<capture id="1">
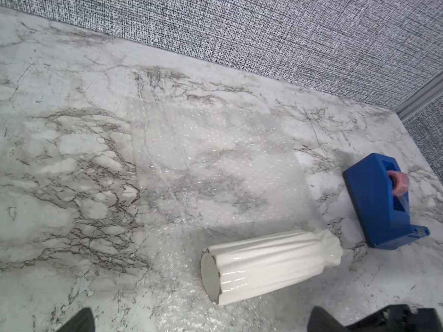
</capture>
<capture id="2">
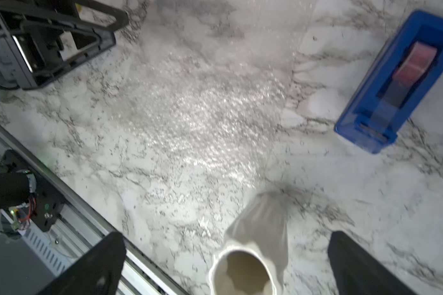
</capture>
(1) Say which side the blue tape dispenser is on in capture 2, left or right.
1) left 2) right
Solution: 2)
